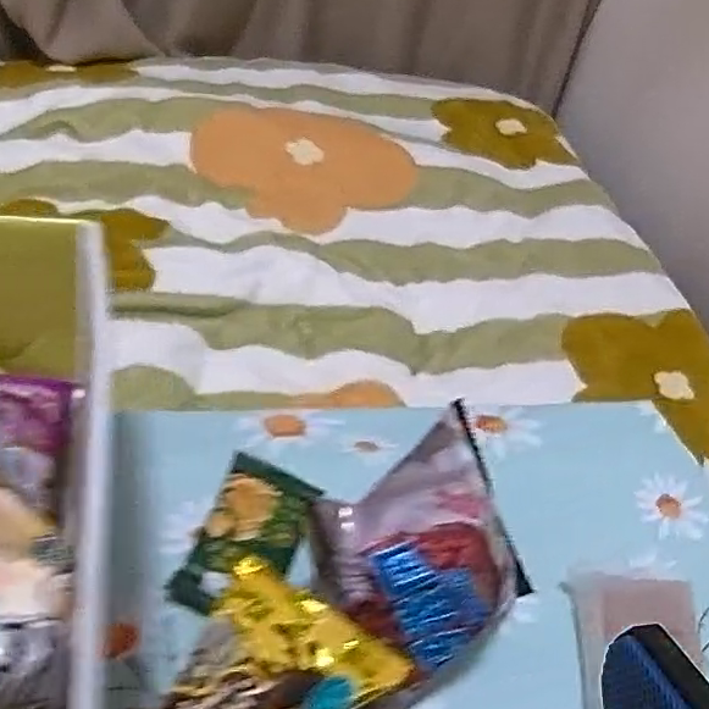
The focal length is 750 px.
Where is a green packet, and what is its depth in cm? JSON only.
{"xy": [260, 511], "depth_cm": 40.3}
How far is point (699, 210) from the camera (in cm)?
96.9
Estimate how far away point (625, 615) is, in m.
0.358
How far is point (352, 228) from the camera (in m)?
0.901
